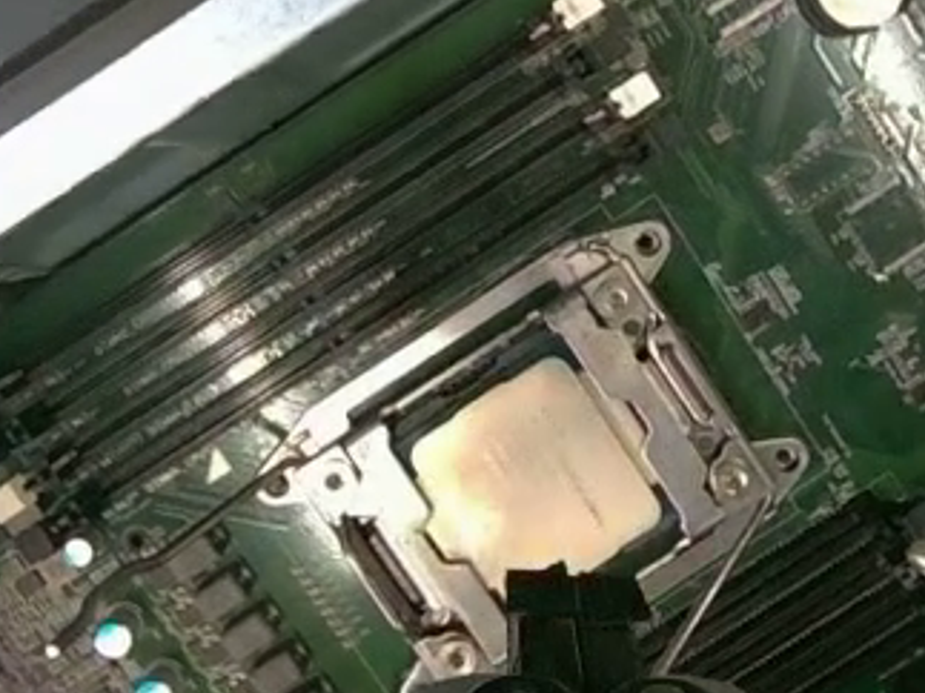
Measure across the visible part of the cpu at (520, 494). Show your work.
Actual size ≈ 4.5 cm
Edge pixels: (442, 549), (614, 430)
Size in the image = √((614 − 442)² + (549 − 430)²) = 209 px
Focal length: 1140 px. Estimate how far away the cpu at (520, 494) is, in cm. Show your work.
Depth = focal length × actual size ÷ size in the image = 1140 × 4.5 ÷ 209 = 24.5 cm
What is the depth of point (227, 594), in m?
0.24
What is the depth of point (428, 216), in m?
0.24
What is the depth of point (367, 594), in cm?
24.7
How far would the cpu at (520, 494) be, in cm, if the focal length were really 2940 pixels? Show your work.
Depth = focal length × actual size ÷ size in the image = 2940 × 4.5 ÷ 209 = 63.3 cm
